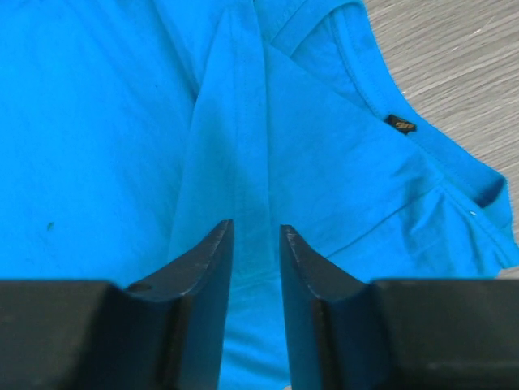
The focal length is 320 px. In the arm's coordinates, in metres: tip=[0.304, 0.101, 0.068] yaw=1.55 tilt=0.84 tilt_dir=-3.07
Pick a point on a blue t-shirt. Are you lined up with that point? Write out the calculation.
Blue t-shirt: at (159, 119)
Where the gripper would land if lowered vertically: (264, 219)
Error right in the image ≈ -0.067 m
Error up in the image ≈ 0.063 m
Image right, in the arm's axes = (cos(yaw), sin(yaw)) = (cos(1.55), sin(1.55)) = (0.021, 1.000)
Image up, in the arm's axes = (-sin(yaw), cos(yaw)) = (-1.000, 0.021)
Move = error right × image right + error up × image up = -0.067 × (0.021, 1.000) + 0.063 × (-1.000, 0.021) = (-0.064, -0.066) m
Target = tip + move = (0.304, 0.101) + (-0.064, -0.066) = (0.240, 0.035) m
Distance to move = √((-0.064)² + (-0.066)²) = 0.092 m
Lined up (within 0.02 m)? 0.092 ≥ 0.02, so no
